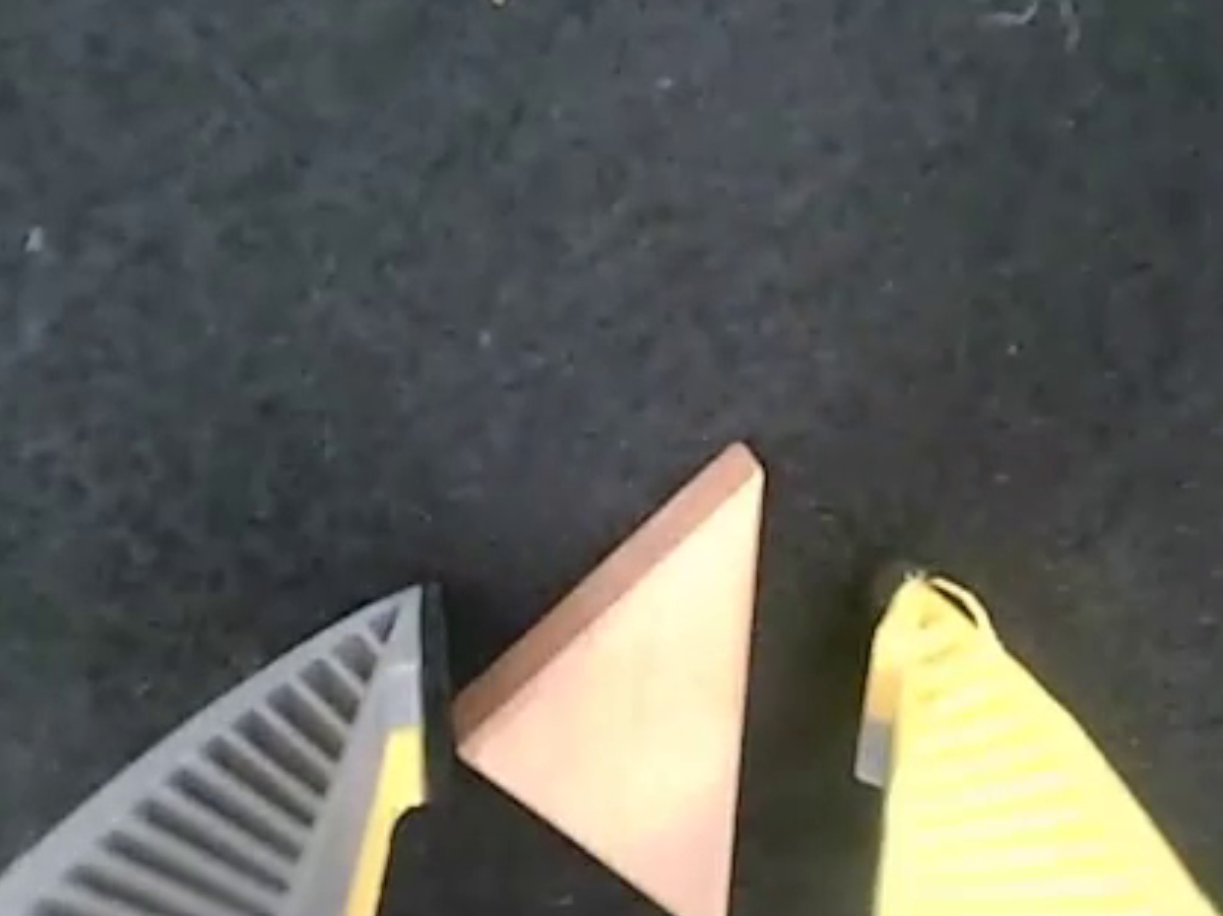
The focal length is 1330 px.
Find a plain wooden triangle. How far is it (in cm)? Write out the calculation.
Pixel: (624, 707)
Endpoints: (483, 674), (745, 697)
Size in the image = √((745 - 483)² + (697 - 674)²) = 263 px
Physical size ≈ 2.6 cm
Distance = focal length · physical size / size in the image = 1330 · 2.6 / 263 = 13.1 cm
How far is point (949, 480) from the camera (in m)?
0.133
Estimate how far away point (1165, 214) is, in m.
0.128
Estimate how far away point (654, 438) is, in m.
0.127
